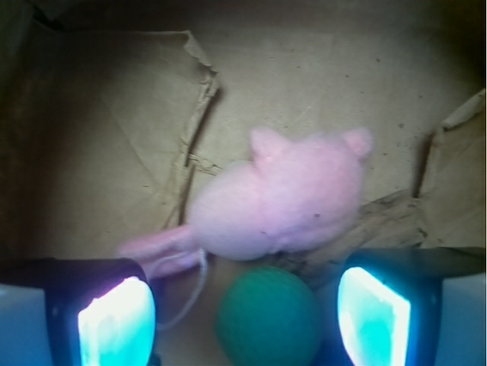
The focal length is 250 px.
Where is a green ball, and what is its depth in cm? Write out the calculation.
Position in the image: (265, 316)
Opposite edges: (217, 316), (319, 316)
Span in pixels = 319 - 217 = 102 px
True span ~ 3.7 cm
Depth = focal length * true span / span in pixels = 250 * 3.7 / 102 = 9.1 cm
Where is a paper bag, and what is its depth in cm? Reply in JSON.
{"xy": [113, 113], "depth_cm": 12.1}
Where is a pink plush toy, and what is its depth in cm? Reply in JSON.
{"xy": [282, 203], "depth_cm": 7.9}
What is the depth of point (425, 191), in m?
0.100
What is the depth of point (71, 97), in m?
0.125
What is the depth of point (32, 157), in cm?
12.6
